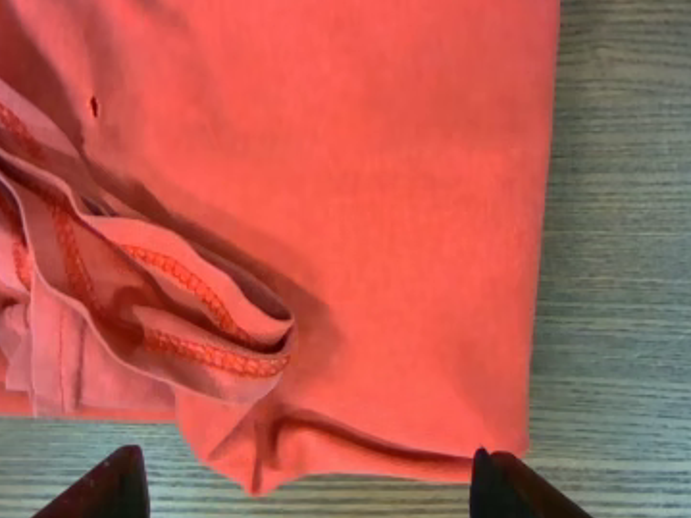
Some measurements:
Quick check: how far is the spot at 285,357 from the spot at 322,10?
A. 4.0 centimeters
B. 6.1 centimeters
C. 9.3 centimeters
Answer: C. 9.3 centimeters
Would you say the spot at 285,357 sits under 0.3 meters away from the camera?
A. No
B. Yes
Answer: B. Yes
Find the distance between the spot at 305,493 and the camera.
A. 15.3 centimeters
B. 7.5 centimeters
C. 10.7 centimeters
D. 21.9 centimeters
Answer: D. 21.9 centimeters
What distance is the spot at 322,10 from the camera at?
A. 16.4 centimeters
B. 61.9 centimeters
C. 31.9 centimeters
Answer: A. 16.4 centimeters
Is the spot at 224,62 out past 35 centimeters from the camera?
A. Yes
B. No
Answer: B. No
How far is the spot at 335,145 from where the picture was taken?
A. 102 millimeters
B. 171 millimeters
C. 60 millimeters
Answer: B. 171 millimeters
